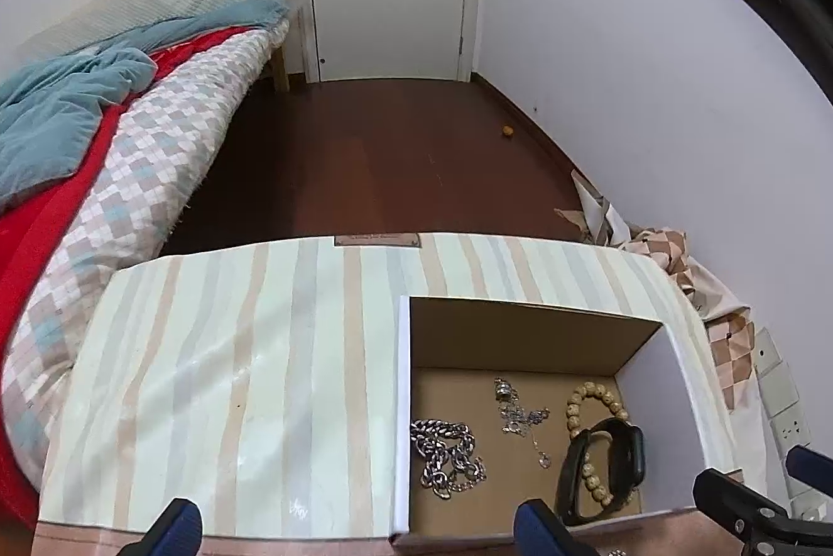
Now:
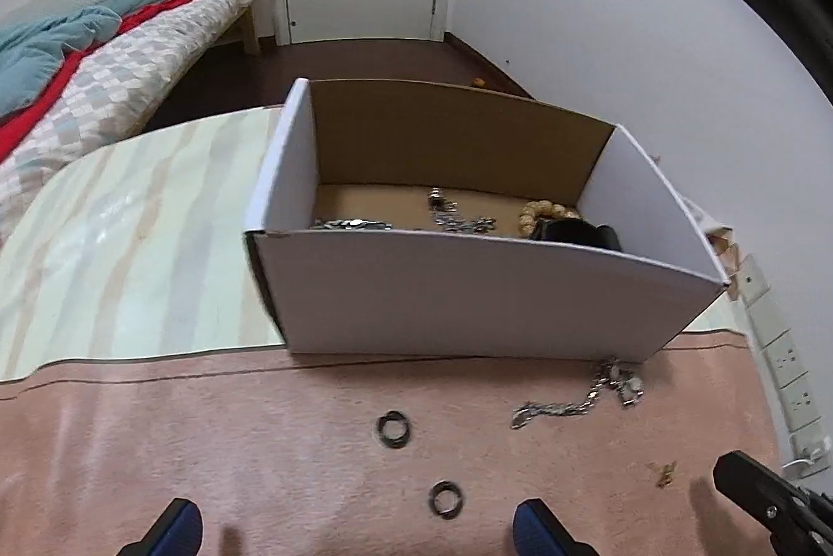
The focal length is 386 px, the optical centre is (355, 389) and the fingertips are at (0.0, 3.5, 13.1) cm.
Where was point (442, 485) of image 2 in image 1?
out of view
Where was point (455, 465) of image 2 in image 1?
out of view
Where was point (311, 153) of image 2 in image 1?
[410, 365]
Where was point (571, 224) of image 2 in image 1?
[609, 424]
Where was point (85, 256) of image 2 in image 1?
[180, 418]
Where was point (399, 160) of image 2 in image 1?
[477, 356]
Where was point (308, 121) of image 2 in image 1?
[407, 338]
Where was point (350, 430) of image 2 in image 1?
out of view
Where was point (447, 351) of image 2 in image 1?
[505, 545]
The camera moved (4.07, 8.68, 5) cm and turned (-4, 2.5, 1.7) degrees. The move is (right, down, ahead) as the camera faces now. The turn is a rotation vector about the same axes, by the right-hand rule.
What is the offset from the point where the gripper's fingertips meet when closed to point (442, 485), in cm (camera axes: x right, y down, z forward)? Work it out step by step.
In image 1: out of view, so can't triangulate
Depth by eye ≈ 13.6 cm
Right of the camera ≈ 3.2 cm
Down from the camera ≈ 3.5 cm
Offset = (right, down, depth) − fingertips = (3.2, 3.5, 13.6) − (0.0, 3.5, 13.1) = (3.2, 0.0, 0.5) cm
If I closed now, would that point be between the fingertips? maybe
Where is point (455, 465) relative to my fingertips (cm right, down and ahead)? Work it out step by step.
In image 1: out of view, so can't triangulate
Depth by eye ≈ 13.9 cm
Right of the camera ≈ 3.7 cm
Down from the camera ≈ 2.9 cm
Offset = (right, down, depth) − fingertips = (3.7, 2.9, 13.9) − (0.0, 3.5, 13.1) = (3.7, -0.6, 0.8) cm
If I closed now, would that point be between the fingertips? maybe
